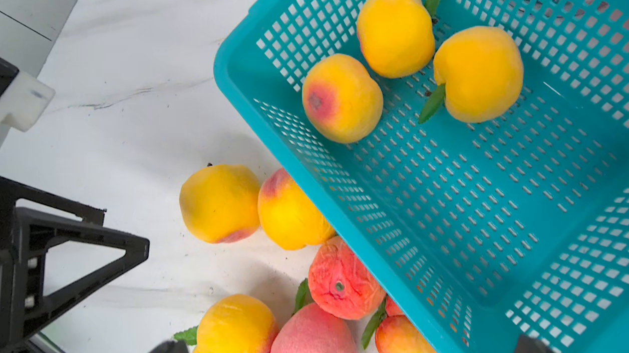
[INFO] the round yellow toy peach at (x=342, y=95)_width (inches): 2.7
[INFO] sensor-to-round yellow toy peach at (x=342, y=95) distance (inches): 12.0
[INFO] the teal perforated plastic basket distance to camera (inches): 11.9
